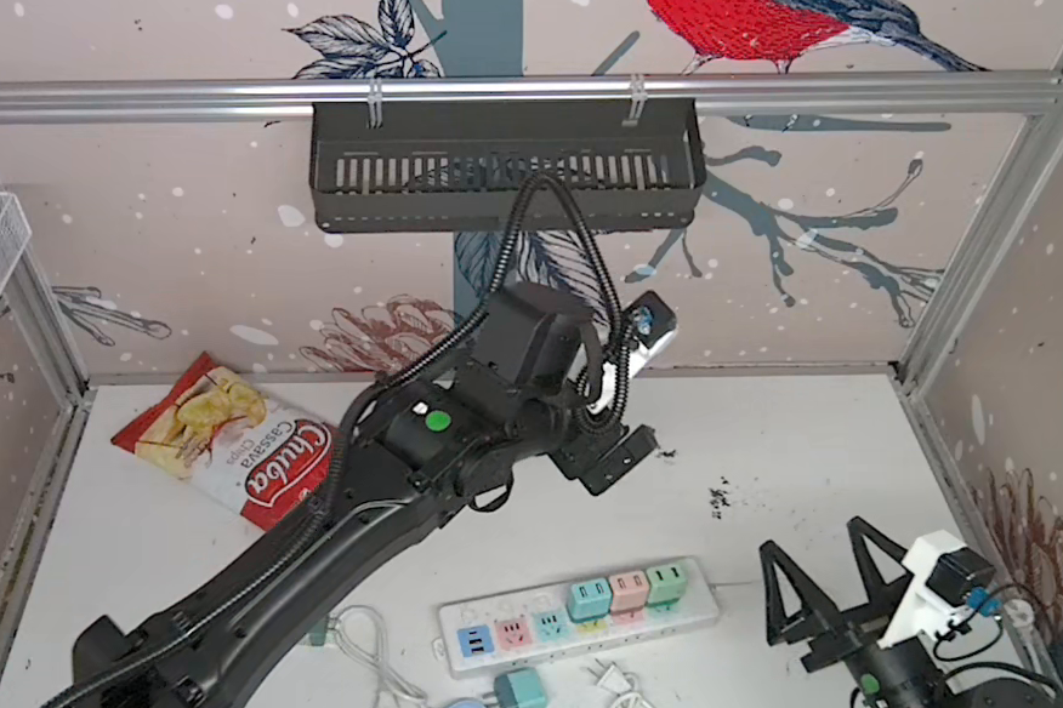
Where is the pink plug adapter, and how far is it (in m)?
(630, 589), 0.936 m
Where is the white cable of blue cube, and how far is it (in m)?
(380, 669), 0.948 m
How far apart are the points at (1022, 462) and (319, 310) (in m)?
0.899
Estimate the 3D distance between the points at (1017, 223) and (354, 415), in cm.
92.0
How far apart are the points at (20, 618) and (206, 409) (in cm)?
33.1
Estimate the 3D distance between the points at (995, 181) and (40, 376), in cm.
124.0
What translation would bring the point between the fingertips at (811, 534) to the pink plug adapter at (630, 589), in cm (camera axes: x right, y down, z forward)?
-10.6, 7.9, 20.9
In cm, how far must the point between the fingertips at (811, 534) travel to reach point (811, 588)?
8.2
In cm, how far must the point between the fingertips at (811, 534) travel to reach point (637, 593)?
24.5
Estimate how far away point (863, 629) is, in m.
0.643
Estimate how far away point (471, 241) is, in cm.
112.1
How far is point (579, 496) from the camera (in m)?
0.703
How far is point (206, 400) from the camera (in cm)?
114.9
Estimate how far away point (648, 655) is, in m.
0.951
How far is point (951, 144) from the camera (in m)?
1.002
